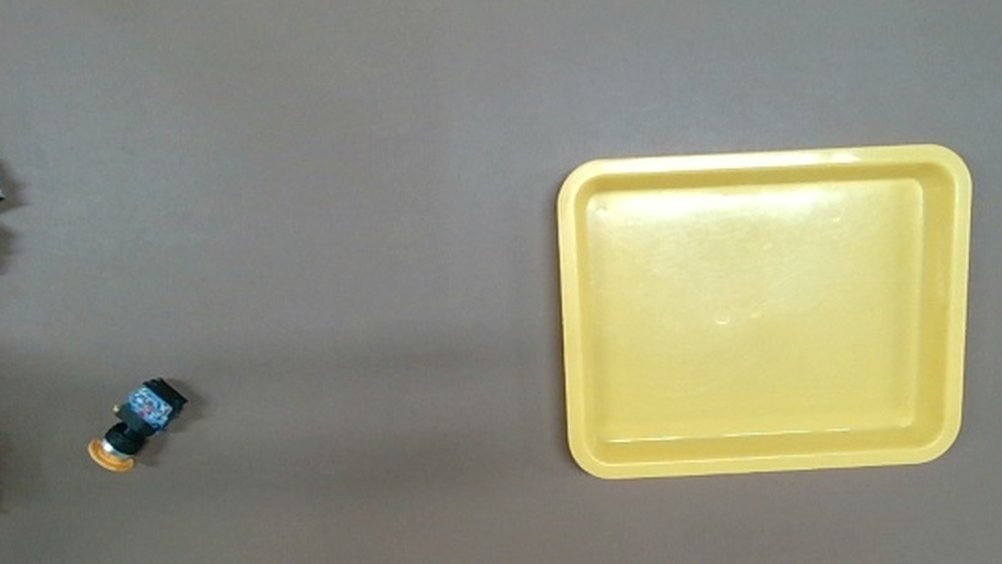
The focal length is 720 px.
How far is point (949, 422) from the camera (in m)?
0.600
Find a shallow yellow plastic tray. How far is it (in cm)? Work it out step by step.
Location: (766, 304)
Opposite edges: (564, 321), (965, 302)
Size in the image = sqrt((965 - 564)**2 + (321 - 302)**2) = 401 px
Physical size ~ 33.1 cm
Distance = focal length * physical size / size in the image = 720 * 33.1 / 401 = 59.4 cm
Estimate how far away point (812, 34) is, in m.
0.573
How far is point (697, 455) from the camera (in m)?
0.613
